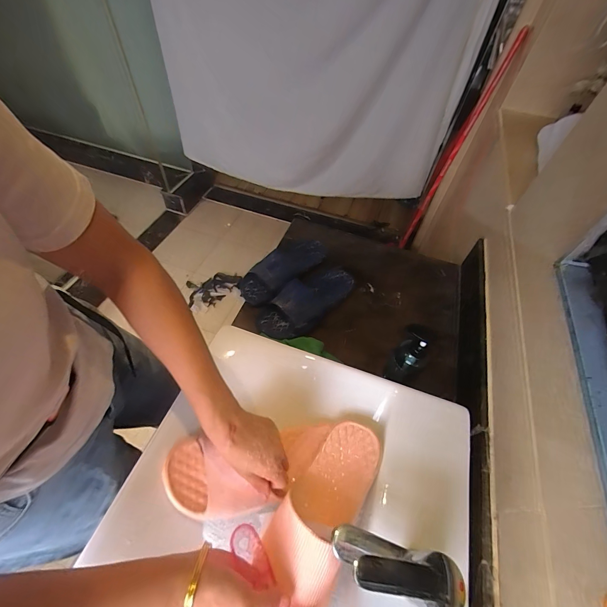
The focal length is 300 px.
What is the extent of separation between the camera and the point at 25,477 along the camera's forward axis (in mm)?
311

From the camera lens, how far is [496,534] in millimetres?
411

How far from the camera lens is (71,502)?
0.404 meters

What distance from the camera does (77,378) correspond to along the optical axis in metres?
0.345

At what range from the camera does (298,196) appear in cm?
212.0

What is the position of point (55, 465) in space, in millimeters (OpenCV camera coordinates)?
(-280, 183, 342)

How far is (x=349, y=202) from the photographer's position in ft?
6.794

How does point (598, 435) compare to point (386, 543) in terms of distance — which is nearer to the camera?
point (598, 435)

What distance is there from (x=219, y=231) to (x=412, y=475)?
181.5 centimetres

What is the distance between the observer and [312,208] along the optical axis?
7.133ft

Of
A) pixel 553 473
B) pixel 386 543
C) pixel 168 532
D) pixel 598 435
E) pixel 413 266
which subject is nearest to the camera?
pixel 598 435

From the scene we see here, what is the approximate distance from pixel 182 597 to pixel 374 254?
80.7 cm

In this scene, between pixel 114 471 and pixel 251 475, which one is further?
pixel 114 471

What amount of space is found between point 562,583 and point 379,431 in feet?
0.749

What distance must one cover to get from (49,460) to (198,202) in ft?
6.717

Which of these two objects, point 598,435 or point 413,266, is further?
point 413,266

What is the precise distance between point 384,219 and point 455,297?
1.404 metres

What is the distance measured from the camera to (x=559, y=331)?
43.2cm

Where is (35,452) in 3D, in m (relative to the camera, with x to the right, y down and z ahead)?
(-0.272, 0.151, 0.308)

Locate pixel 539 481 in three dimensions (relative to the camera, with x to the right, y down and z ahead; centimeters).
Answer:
(28.9, 21.9, 37.2)

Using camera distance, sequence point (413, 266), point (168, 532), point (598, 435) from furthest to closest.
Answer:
point (413, 266)
point (168, 532)
point (598, 435)

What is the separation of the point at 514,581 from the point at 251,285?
0.670 metres

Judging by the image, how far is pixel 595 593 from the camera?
0.886ft
